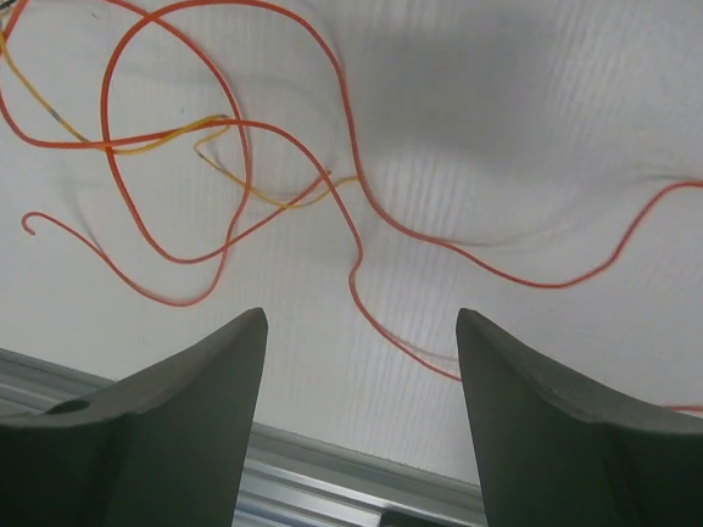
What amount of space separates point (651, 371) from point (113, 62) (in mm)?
293

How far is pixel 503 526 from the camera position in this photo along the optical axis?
10.0 cm

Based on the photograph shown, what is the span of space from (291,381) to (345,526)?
5.55 inches

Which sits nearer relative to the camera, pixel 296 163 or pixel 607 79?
pixel 607 79

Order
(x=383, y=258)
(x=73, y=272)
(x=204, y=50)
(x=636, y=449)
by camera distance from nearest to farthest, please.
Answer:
1. (x=636, y=449)
2. (x=204, y=50)
3. (x=383, y=258)
4. (x=73, y=272)

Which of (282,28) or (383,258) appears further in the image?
(383,258)

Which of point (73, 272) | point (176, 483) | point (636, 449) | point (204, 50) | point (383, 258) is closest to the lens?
point (636, 449)

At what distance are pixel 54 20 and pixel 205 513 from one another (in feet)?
0.717

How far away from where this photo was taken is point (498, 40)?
0.172 metres

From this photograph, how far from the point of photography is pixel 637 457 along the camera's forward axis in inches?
1.98

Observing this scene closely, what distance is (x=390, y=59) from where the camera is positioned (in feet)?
0.604

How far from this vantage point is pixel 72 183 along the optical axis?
0.821 feet

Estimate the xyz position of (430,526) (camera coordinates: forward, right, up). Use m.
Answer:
(0.317, 0.054, -0.180)

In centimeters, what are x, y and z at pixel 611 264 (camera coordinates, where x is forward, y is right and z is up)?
(20.5, 11.5, 0.0)

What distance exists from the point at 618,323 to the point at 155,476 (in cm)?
21.5

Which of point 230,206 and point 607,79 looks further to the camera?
point 230,206

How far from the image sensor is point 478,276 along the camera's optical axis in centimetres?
22.3

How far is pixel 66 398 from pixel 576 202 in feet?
1.153

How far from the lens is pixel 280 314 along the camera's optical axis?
26.3 centimetres

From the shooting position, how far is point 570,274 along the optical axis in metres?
0.212

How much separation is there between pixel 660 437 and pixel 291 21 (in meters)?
0.187

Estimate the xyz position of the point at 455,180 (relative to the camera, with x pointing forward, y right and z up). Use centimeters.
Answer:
(20.3, 4.5, 3.6)

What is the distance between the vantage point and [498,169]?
19.6 cm
